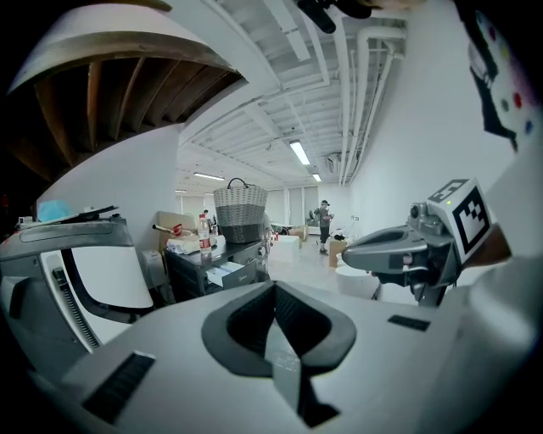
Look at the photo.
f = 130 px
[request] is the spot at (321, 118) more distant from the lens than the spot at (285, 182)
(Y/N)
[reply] N
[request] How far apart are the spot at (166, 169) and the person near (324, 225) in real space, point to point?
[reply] 3.94 m
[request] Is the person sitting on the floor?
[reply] No, they are standing.
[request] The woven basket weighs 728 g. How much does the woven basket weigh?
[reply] 728 g
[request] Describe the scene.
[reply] A fisheye view shows a bright indoor space with white walls, exposed ceiling pipes and strip lights. A woven basket and a bottle sit on a dark surface to the left, and a person stands in the background. On the right is a grey device with a black-and-white square marker on it.
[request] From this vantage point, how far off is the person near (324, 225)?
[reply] 3.70 m
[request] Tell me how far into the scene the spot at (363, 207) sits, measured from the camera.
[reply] 2.71 m
